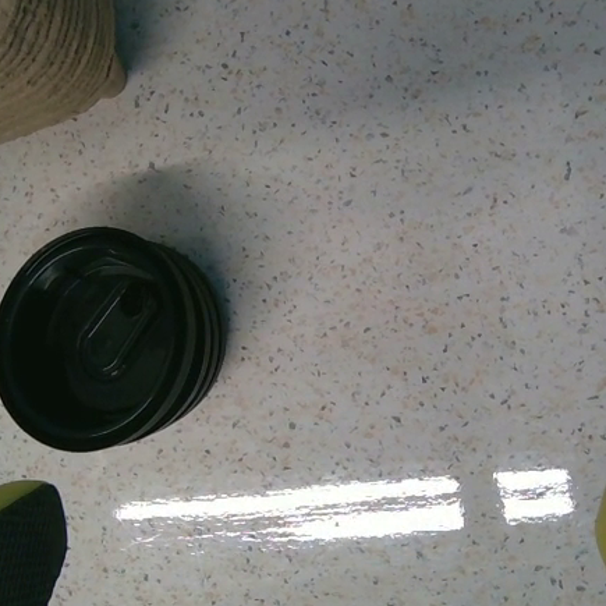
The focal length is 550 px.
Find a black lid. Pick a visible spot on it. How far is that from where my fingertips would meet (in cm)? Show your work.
Where the fingertips would meet: at (326, 507), depth: about 9.3 cm
Black lid: at (107, 344), depth: about 23.2 cm
Ahead = object depth - fingertip depth = 23.2 - 9.3 = 13.9 cm
Right of the fingertips: about -9.1 cm
Down from the fingertips: about -1.8 cm
Straight-line distance = sqrt(ahead^2 + right^2 + down^2) = sqrt(13.9^2 + (-9.1)^2 + (-1.8)^2) = 16.7 cm
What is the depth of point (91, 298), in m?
0.236
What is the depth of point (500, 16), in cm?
23.2
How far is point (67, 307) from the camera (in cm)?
23.9
